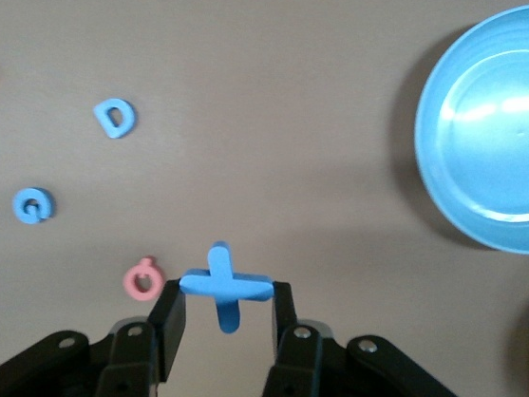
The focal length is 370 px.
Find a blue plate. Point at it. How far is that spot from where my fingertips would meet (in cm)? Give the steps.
Where the fingertips would meet: pixel (227, 312), depth ≈ 16.4 cm
Blue plate: pixel (482, 126), depth ≈ 31.1 cm
Forward = object depth - fingertip depth = 31.1 - 16.4 = 14.7 cm
Right of the fingertips ≈ 20.8 cm
Down from the fingertips ≈ -10.2 cm
Total distance = √(forward² + right² + down²) = √(14.7² + 20.8² + (-10.2)²) = 27.4 cm
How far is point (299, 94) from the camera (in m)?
0.317
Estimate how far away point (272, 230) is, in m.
0.326
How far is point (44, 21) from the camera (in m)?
0.318
